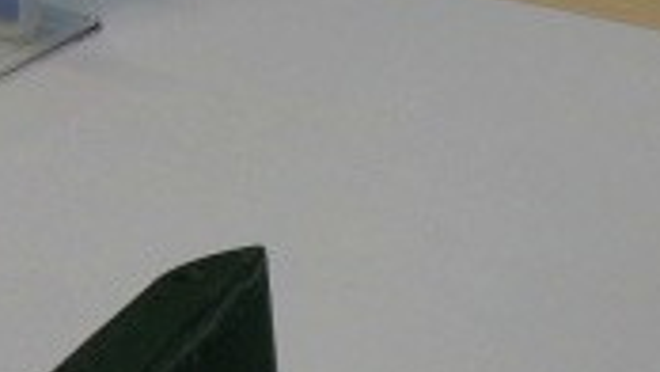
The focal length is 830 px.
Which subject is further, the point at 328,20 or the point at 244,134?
the point at 328,20

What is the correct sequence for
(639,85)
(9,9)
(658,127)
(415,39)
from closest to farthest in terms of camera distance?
(658,127)
(639,85)
(415,39)
(9,9)

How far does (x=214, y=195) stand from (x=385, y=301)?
0.087 metres

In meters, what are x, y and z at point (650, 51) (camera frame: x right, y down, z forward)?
(0.146, -0.063, 0.362)

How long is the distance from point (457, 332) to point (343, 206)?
74 millimetres

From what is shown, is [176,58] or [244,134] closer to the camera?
[244,134]

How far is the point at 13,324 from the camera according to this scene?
0.278 meters

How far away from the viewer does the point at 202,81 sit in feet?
1.265

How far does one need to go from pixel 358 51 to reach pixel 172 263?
0.149 m

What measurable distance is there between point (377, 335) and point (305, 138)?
0.113 m

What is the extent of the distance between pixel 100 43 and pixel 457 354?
0.851ft

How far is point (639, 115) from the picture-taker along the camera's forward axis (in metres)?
0.323

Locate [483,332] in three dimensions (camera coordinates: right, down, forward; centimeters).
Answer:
(4.6, 4.4, 24.4)

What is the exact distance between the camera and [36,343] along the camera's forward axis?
269 millimetres

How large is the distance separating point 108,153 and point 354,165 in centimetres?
9.7

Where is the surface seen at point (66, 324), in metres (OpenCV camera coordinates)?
(-0.078, 0.043, 0.274)

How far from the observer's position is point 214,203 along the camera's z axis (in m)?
0.314

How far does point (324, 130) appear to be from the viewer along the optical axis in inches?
13.51

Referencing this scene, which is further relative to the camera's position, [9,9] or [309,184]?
[9,9]

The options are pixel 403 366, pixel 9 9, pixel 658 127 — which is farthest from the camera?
pixel 9 9

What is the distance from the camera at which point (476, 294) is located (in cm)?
25.7

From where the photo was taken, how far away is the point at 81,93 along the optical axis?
0.388 m

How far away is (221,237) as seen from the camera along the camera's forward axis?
29.8cm
